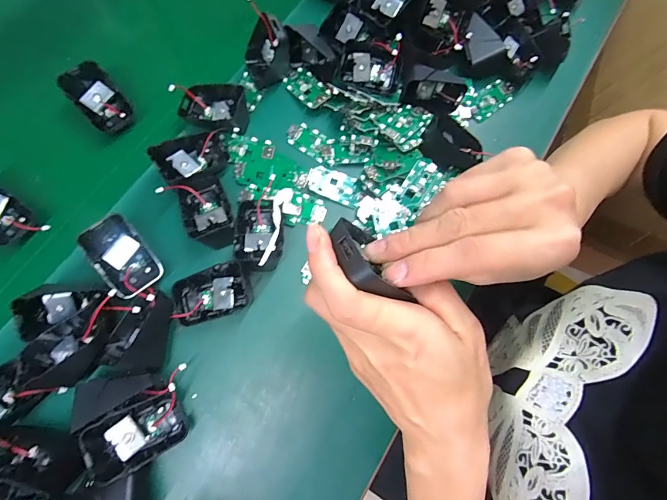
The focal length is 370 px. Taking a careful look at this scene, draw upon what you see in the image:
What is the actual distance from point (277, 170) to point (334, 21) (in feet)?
0.628

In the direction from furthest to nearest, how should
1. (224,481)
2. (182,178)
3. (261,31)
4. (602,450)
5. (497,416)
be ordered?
(261,31)
(182,178)
(224,481)
(497,416)
(602,450)

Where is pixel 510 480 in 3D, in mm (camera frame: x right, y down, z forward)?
(114, 148, 235)

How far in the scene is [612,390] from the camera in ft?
0.739

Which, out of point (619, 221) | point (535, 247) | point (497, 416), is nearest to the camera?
point (535, 247)

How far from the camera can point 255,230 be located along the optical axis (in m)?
0.361

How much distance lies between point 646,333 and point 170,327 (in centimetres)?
36.1

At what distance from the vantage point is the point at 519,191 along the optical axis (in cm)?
17.3

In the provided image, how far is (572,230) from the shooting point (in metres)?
0.162

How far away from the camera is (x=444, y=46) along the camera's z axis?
0.429 m

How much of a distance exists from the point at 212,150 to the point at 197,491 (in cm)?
31.6

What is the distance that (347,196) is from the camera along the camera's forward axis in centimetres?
38.8

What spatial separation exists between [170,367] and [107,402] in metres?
0.053

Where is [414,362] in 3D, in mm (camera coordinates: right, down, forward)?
(40, 56, 182)

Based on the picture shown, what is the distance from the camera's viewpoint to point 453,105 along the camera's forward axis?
1.365 feet

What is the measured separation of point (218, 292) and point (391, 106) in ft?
0.867

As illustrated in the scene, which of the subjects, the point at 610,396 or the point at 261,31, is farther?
the point at 261,31

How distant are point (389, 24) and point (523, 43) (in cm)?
17.2

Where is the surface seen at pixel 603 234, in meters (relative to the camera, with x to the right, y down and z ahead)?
(0.353, -0.020, 0.480)

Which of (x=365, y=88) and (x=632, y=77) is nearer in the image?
(x=365, y=88)

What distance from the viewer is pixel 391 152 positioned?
385mm

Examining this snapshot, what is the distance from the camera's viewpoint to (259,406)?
0.330 m

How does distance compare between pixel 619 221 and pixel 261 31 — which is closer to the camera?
pixel 261 31
